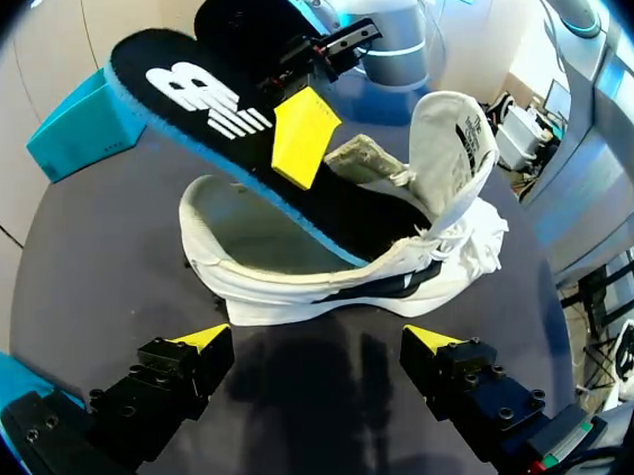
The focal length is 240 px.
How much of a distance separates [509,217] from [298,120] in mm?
344

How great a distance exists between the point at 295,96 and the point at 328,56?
59 mm

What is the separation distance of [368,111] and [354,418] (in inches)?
16.87

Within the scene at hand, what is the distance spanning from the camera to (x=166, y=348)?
0.213 ft

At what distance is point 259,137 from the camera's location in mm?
88

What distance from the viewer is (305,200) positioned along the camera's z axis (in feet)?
0.329

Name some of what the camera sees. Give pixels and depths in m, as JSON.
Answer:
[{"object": "tilted insole", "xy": [231, 120], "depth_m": 0.079}]

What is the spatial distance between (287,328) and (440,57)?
99.48 inches

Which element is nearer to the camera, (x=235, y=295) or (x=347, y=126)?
(x=235, y=295)

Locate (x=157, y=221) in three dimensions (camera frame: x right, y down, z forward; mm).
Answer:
(-189, -19, 237)

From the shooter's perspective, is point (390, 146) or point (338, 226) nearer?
point (338, 226)

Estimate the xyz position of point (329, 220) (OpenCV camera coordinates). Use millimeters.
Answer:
(6, -8, 109)

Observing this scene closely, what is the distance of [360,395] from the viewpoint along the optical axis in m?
0.162

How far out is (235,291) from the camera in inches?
5.25

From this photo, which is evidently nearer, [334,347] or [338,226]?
[338,226]

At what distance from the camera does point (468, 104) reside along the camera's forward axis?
8.1 cm

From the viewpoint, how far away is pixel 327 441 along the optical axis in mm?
140

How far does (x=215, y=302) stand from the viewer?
7.76 inches
